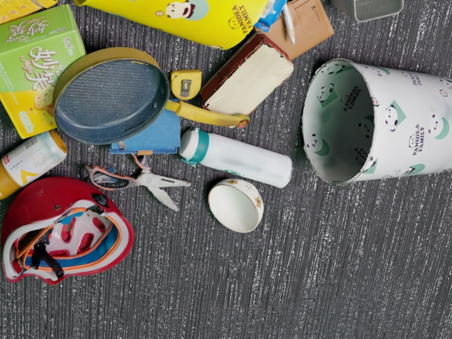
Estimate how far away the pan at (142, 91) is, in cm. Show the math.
Endpoints: (72, 138), (245, 115)
Actual size ≈ 29.9 cm
Size in pixels = √((245 − 72)² + (138 − 115)²) = 175 px
Focal length ≈ 620 px
Depth = focal length × actual size / size in pixels = 620 × 29.9 / 175 = 105.9 cm
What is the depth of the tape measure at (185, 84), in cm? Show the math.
Endpoints: (169, 83), (201, 83)
Actual size ≈ 5.9 cm
Size in pixels = 201 − 169 = 32 px
Depth = focal length × actual size / size in pixels = 620 × 5.9 / 32 = 114.3 cm
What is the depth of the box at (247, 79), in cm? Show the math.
Endpoints: (207, 109), (274, 42)
Actual size ≈ 17.2 cm
Size in pixels = √((274 − 207)² + (109 − 42)²) = 95 px
Depth = focal length × actual size / size in pixels = 620 × 17.2 / 95 = 112.3 cm
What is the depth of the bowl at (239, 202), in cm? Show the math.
Endpoints: (208, 205), (263, 205)
Actual size ≈ 10.9 cm
Size in pixels = 263 − 208 = 55 px
Depth = focal length × actual size / size in pixels = 620 × 10.9 / 55 = 122.9 cm
